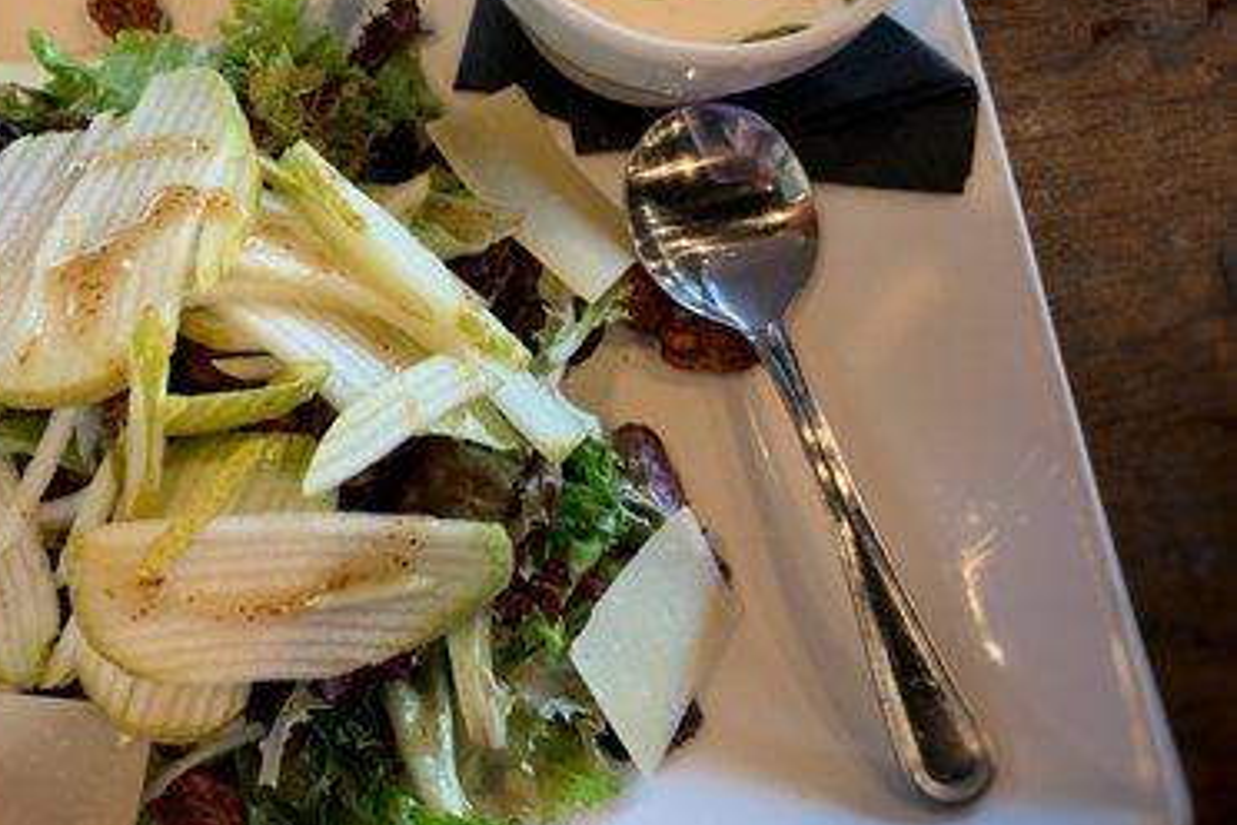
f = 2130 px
[INFO] the shaved pear slice at pixel (284, 593) width: 29 mm
[INFO] lens-to-white cheese shaving at pixel (656, 637) distance: 401 mm
[INFO] the metal spoon real-world length: 152 mm
[INFO] larger item between the white cheese shaving at pixel (656, 637) and the shaved pear slice at pixel (284, 593): The shaved pear slice
[INFO] the black napkin at pixel (816, 108) camera depth: 447 mm
[INFO] range the white cheese shaving at pixel (656, 637) to the metal spoon at pixel (746, 284): 76 mm
